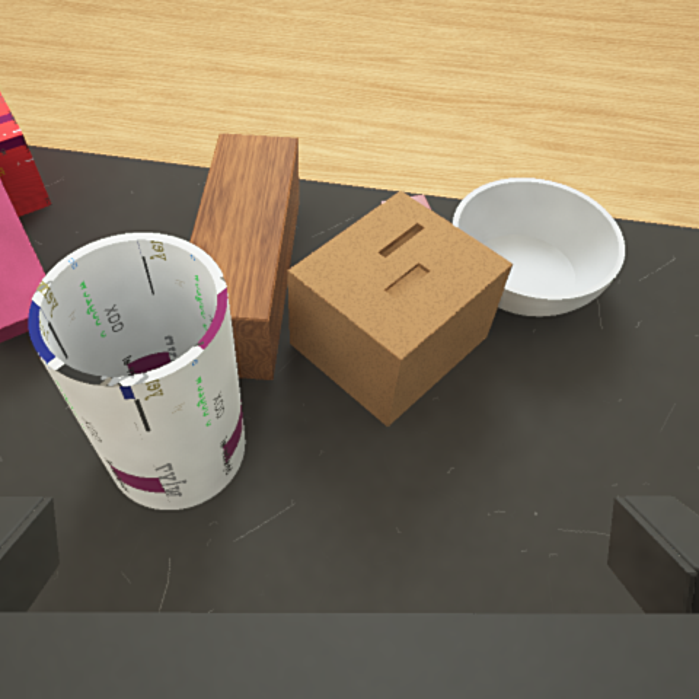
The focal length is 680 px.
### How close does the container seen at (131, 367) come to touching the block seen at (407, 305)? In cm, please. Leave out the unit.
6.3

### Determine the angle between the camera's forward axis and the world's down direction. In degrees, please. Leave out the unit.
36

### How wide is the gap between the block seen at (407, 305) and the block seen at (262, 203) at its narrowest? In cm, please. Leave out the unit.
0.8

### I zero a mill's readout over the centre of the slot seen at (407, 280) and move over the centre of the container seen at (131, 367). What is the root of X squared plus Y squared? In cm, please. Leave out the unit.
16.3

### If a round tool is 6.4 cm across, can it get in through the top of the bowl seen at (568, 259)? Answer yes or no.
yes

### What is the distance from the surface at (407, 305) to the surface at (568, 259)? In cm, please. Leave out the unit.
19.0

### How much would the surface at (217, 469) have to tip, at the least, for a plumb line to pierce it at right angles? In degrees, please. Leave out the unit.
89

